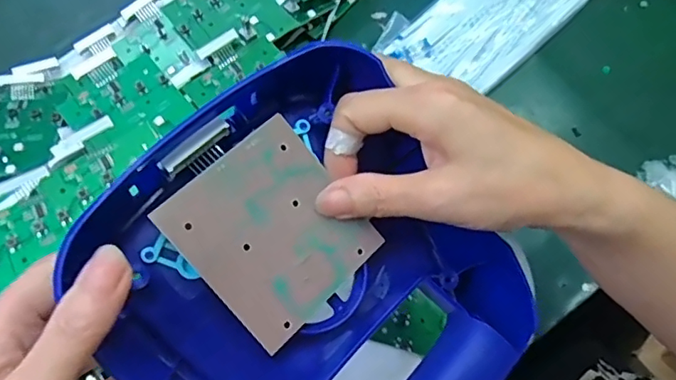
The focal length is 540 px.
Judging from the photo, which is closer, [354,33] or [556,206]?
[556,206]

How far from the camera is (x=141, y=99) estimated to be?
15.56 inches

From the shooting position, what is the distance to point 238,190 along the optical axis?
0.789 ft

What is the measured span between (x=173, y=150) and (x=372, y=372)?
0.209 metres

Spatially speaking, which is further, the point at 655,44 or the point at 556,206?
the point at 655,44

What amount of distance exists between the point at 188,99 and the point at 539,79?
275mm

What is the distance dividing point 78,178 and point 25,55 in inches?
8.11

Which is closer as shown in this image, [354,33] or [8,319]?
[8,319]

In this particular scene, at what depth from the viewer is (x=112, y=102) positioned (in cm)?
39.3

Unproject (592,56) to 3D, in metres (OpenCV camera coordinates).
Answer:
(0.207, -0.109, 0.443)

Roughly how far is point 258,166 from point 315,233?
1.60 inches

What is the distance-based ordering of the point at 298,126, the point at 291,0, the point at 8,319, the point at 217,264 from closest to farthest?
the point at 8,319, the point at 217,264, the point at 298,126, the point at 291,0

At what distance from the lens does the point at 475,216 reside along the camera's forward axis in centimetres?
22.4

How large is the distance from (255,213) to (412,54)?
9.52 inches

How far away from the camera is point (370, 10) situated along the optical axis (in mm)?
464

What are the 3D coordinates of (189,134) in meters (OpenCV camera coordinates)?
(-0.065, -0.024, 0.239)

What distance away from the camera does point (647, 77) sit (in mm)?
442

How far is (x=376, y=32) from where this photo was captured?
0.456 meters

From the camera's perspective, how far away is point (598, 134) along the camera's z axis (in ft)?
1.375

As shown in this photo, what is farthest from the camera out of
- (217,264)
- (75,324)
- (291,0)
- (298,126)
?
(291,0)

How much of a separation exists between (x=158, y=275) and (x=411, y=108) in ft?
0.432

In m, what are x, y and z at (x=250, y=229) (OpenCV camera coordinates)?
(-0.039, 0.017, 0.241)

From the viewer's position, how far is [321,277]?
0.818 ft
